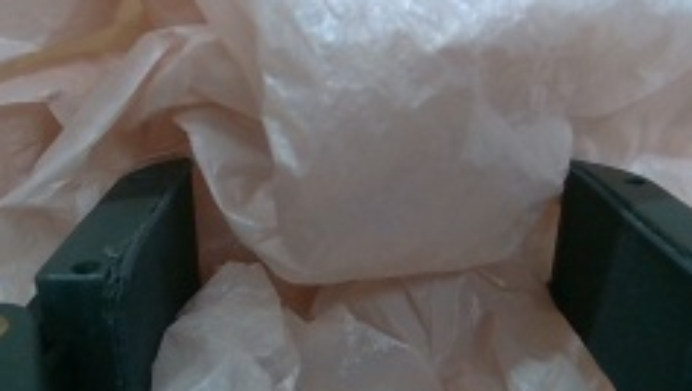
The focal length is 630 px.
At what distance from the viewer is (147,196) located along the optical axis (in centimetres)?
9.0

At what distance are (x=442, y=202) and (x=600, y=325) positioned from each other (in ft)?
0.095

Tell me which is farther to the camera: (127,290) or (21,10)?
(21,10)

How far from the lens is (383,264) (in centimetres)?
9.7

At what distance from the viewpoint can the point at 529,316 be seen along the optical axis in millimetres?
111

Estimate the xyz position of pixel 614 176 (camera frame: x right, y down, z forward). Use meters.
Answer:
(0.041, -0.003, 0.097)

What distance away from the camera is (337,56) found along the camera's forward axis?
8.1 centimetres

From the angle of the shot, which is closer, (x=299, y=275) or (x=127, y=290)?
(x=127, y=290)

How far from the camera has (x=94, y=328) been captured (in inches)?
2.80

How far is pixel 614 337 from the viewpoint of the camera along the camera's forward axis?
0.090 meters

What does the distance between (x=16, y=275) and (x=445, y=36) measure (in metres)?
0.076

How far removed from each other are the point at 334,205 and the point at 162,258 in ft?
0.082

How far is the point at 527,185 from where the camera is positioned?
9.8 cm

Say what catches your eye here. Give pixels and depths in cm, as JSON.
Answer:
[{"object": "bag", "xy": [366, 39], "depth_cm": 8.2}]

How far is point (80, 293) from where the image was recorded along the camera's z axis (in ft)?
0.230

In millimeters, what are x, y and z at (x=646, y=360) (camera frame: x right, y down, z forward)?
(39, 21, 83)

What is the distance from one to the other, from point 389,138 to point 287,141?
0.045 ft
